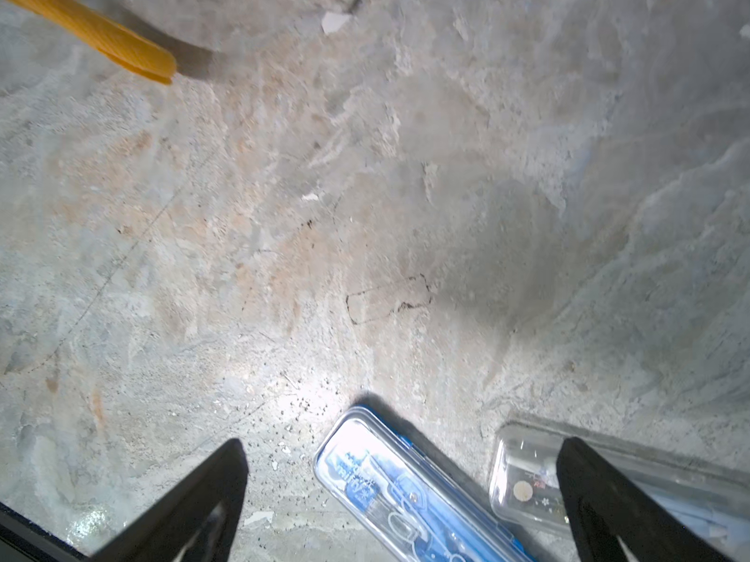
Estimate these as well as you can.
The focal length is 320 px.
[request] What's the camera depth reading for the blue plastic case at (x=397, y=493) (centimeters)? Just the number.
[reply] 18.9
